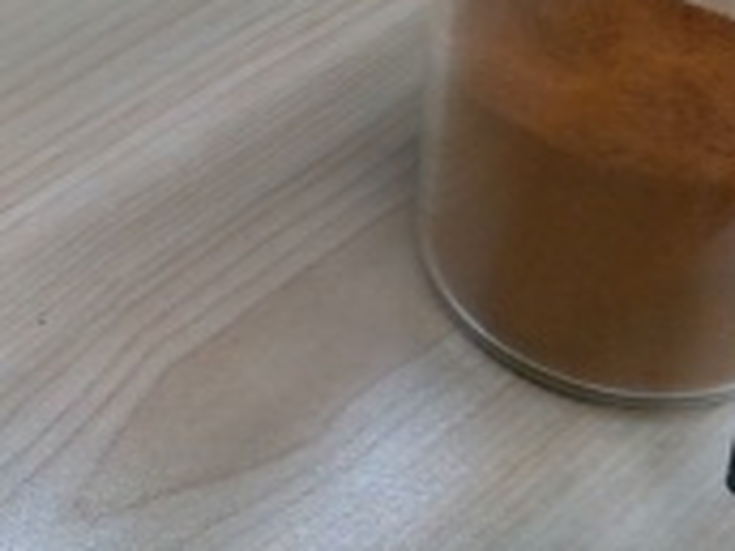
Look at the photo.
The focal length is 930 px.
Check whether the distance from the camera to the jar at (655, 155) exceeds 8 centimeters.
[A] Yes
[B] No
[A] Yes
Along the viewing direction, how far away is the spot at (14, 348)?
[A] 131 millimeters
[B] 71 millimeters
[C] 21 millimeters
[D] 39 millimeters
[A] 131 millimeters
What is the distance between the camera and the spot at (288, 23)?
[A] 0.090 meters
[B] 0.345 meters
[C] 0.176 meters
[C] 0.176 meters
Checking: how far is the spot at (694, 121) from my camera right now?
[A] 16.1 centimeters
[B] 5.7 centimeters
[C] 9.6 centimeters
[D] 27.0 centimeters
[C] 9.6 centimeters
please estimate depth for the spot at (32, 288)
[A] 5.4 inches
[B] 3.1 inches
[A] 5.4 inches
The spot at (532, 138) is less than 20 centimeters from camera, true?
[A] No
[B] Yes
[B] Yes
